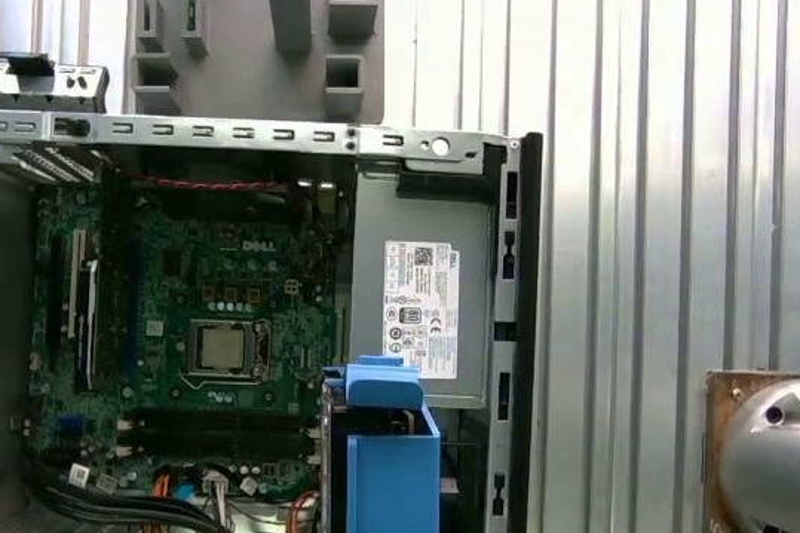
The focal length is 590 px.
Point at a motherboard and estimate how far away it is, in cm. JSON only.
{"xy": [183, 334], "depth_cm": 47.2}
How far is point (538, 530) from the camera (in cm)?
49.6
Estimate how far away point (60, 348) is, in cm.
47.0
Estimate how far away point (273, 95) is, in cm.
48.8
